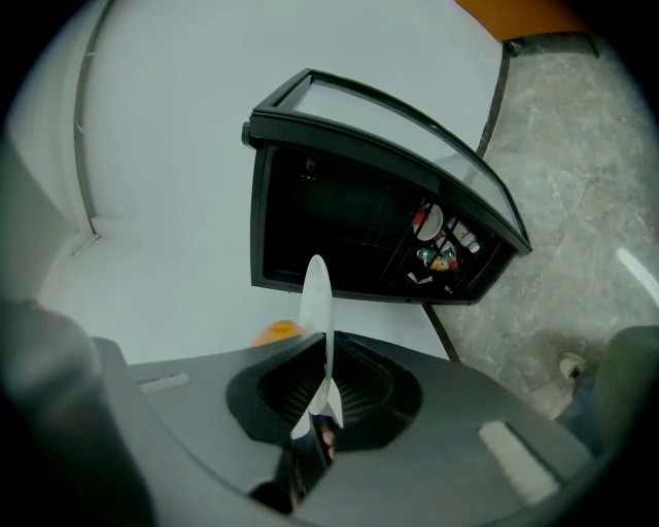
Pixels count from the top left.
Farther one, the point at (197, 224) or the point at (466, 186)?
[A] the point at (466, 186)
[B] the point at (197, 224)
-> B
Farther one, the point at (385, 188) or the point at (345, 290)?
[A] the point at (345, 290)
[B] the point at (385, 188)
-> B
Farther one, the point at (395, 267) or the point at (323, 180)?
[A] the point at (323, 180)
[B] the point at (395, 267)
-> B
